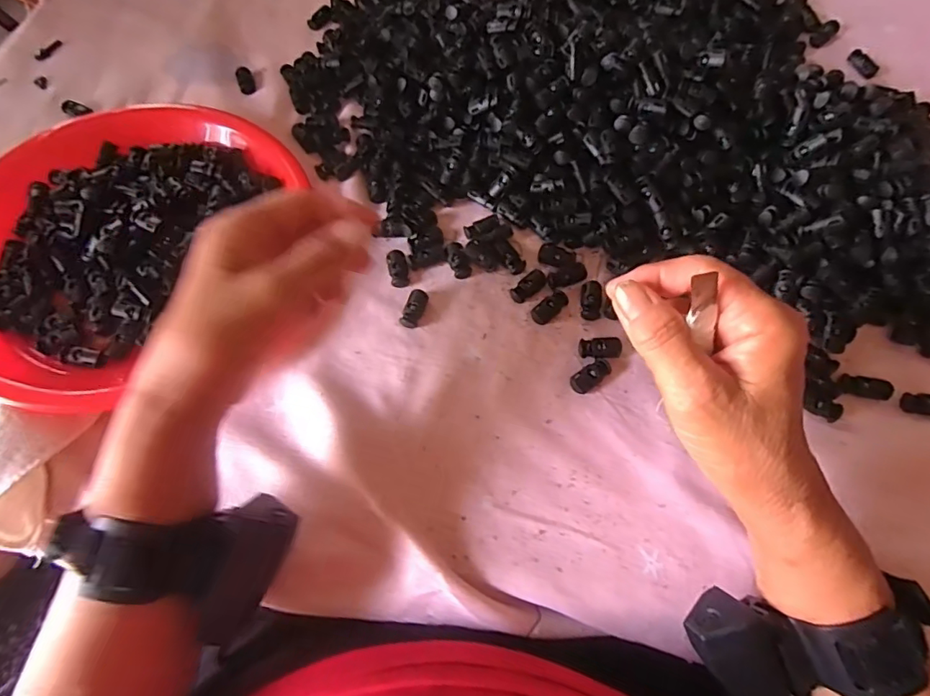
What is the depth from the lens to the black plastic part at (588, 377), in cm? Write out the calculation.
Edge pixels: (572, 389), (609, 362)
Physical span across the view ≈ 3.0 cm
Apparent span = sqrt((609 - 572)^2 + (389 - 362)^2) = 46 px
Focal length ≈ 520 px
Depth = focal length * physical span / apparent span = 520 * 3.0 / 46 = 33.9 cm
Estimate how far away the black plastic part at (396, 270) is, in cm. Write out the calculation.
Edge pixels: (395, 249), (402, 287)
Physical span across the view ≈ 2.9 cm
Apparent span = sqrt((402 - 395)^2 + (287 - 249)^2) = 39 px
Depth = focal length * physical span / apparent span = 520 * 2.9 / 39 = 38.7 cm
